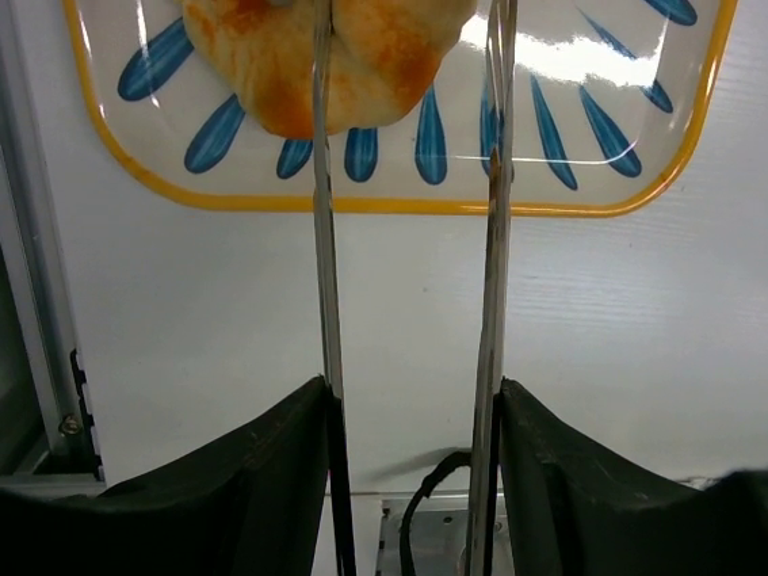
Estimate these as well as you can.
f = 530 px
the bread left-right relation to gripper ... Left
axial distance tip to the bread ... 0.126 m
